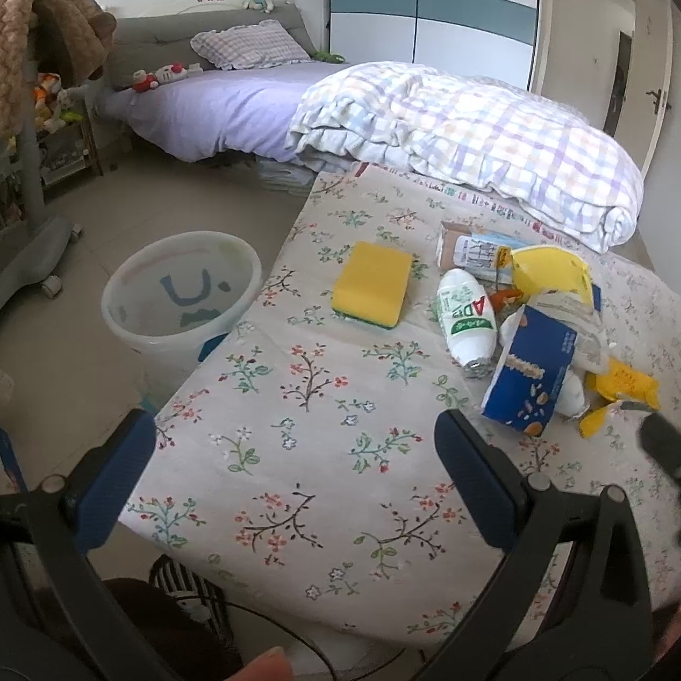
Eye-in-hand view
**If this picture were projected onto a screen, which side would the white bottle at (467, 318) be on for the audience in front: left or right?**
right

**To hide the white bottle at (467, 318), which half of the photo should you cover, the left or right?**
right

